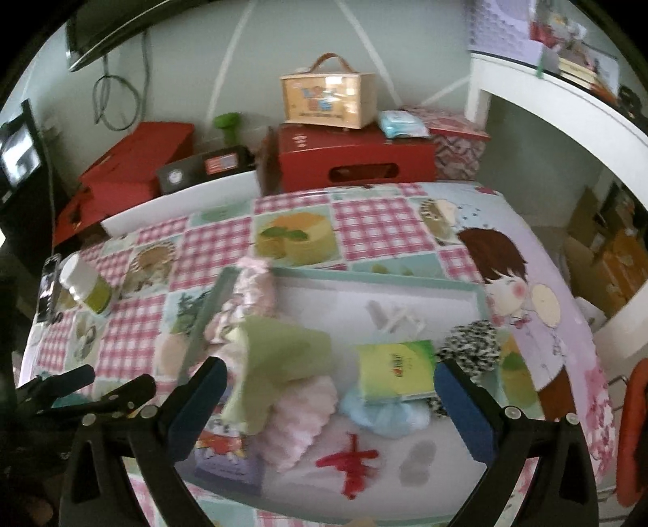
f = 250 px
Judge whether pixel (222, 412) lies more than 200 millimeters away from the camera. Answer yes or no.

no

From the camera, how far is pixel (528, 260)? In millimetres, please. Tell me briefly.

Roughly 275 millimeters from the viewpoint.

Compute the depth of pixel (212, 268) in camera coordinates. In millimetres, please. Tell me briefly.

306 millimeters.

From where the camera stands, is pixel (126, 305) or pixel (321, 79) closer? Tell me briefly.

The closer one is pixel (126, 305).

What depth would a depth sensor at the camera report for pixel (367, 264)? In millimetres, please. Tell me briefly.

It's about 294 millimeters away.

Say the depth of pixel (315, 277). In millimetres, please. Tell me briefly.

It's 261 millimeters away.

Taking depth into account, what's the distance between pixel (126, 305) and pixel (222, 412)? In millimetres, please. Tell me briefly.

My estimate is 264 millimeters.

